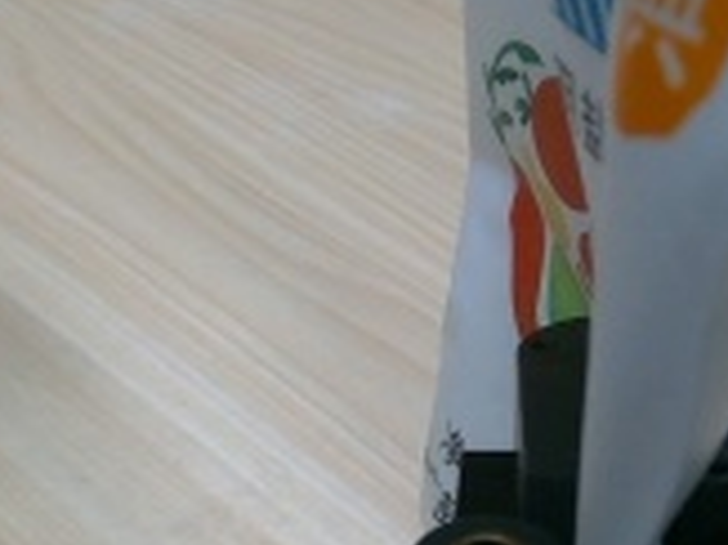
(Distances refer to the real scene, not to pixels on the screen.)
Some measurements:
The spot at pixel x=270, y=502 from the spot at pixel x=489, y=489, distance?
14.4 centimetres
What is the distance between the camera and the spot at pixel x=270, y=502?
22.5 centimetres
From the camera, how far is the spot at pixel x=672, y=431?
6.3 centimetres
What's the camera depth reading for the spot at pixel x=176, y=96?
34.2 centimetres
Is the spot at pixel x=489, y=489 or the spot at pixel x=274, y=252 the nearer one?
the spot at pixel x=489, y=489
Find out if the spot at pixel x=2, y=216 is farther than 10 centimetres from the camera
yes
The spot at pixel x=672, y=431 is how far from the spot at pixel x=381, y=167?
26.7 centimetres
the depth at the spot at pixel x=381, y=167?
32.6 centimetres
